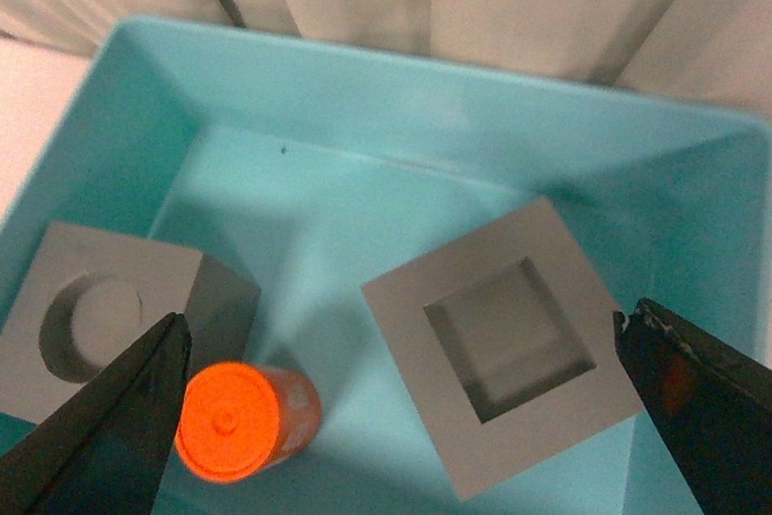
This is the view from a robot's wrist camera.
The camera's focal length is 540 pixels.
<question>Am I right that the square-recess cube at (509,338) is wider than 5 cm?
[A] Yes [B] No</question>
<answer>[A] Yes</answer>
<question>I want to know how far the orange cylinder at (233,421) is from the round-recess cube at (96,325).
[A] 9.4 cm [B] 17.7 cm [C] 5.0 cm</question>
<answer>[A] 9.4 cm</answer>
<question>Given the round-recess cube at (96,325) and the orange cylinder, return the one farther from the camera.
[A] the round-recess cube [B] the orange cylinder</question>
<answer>[A] the round-recess cube</answer>
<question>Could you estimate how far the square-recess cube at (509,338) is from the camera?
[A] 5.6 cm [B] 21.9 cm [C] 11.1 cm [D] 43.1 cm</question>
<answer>[B] 21.9 cm</answer>
